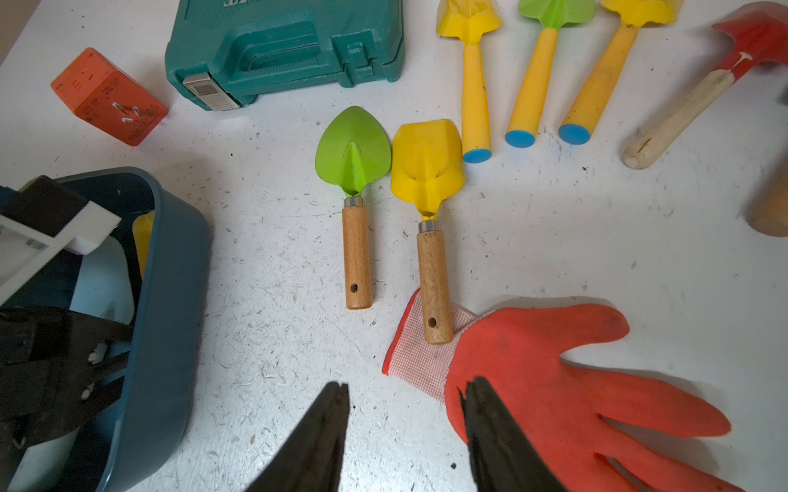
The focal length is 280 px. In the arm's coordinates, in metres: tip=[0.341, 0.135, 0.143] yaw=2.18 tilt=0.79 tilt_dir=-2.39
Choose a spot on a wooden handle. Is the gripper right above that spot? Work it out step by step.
Wooden handle: pixel (436, 301)
Where the gripper would land: (425, 364)
Gap right in the image: about 0.011 m
Gap up in the image: about 0.042 m
Image right, in the arm's axes = (cos(yaw), sin(yaw)) = (cos(2.18), sin(2.18)) = (-0.572, 0.820)
Image up, in the arm's axes = (-sin(yaw), cos(yaw)) = (-0.820, -0.572)
Move = gap right * image right + gap up * image up = 0.011 * (-0.572, 0.820) + 0.042 * (-0.820, -0.572) = (-0.041, -0.015) m
New position = tip + move = (0.341, 0.135) + (-0.041, -0.015) = (0.300, 0.120) m
Distance to move = sqrt((-0.041)^2 + (-0.015)^2) = 0.044 m
Lined up (within 0.02 m)? 0.044 >= 0.02, so no
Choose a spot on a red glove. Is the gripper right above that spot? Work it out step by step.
Red glove: pixel (559, 398)
Where the gripper would land: (425, 364)
Gap right in the image: about 0.091 m
Gap up in the image: about -0.017 m
Image right, in the arm's axes = (cos(yaw), sin(yaw)) = (cos(2.18), sin(2.18)) = (-0.572, 0.820)
Image up, in the arm's axes = (-sin(yaw), cos(yaw)) = (-0.820, -0.572)
Move = gap right * image right + gap up * image up = 0.091 * (-0.572, 0.820) + (-0.017) * (-0.820, -0.572) = (-0.038, 0.084) m
New position = tip + move = (0.341, 0.135) + (-0.038, 0.084) = (0.303, 0.219) m
Distance to move = sqrt((-0.038)^2 + 0.084^2) = 0.092 m
Lined up (within 0.02 m)? 0.092 >= 0.02, so no
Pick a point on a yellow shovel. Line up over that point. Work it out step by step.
Yellow shovel: pixel (466, 17)
Where the gripper would land: (425, 364)
Gap right in the image: about 0.047 m
Gap up in the image: about 0.295 m
Image right, in the arm's axes = (cos(yaw), sin(yaw)) = (cos(2.18), sin(2.18)) = (-0.572, 0.820)
Image up, in the arm's axes = (-sin(yaw), cos(yaw)) = (-0.820, -0.572)
Move = gap right * image right + gap up * image up = 0.047 * (-0.572, 0.820) + 0.295 * (-0.820, -0.572) = (-0.269, -0.130) m
New position = tip + move = (0.341, 0.135) + (-0.269, -0.130) = (0.072, 0.005) m
Distance to move = sqrt((-0.269)^2 + (-0.130)^2) = 0.299 m
Lined up before moving (within 0.02 m)? 0.299 >= 0.02, so no
